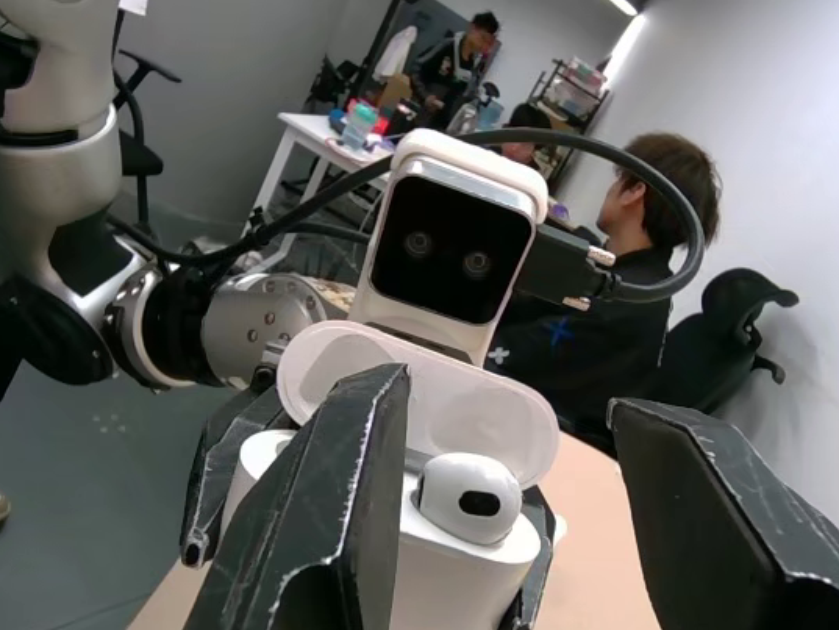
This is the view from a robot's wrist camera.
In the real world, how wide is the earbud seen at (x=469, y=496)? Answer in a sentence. My estimate is 1.8 cm.
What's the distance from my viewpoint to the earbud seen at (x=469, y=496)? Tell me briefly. Roughly 10.6 cm from the viewpoint.
